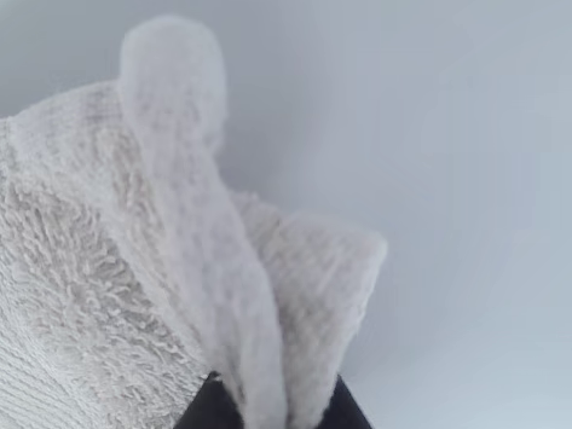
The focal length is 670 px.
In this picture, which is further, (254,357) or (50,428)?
(50,428)

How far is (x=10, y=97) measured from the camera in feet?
0.363

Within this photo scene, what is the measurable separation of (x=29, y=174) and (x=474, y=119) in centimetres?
7.0

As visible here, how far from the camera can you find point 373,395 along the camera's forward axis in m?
0.123

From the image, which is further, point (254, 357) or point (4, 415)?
point (4, 415)

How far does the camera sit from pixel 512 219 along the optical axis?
4.29 inches

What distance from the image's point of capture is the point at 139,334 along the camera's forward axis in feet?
0.307

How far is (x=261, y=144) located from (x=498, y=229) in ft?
0.140

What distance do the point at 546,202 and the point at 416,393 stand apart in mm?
44

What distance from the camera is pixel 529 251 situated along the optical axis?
11.0cm

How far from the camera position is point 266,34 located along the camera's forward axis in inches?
4.06

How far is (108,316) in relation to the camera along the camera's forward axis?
94 mm

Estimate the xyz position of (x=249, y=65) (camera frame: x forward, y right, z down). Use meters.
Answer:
(0.105, -0.006, -0.024)

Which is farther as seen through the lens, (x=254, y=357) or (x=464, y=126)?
(x=464, y=126)

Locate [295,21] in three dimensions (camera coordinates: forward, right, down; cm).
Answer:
(10.2, 0.2, -3.1)

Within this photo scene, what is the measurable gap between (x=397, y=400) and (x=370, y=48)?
66 millimetres

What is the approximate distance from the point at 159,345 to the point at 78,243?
19 millimetres

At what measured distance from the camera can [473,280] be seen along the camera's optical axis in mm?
113

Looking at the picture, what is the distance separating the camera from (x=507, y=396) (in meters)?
0.120

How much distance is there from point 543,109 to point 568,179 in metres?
0.013

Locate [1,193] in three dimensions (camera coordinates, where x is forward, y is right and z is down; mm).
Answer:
(91, -42, -3)
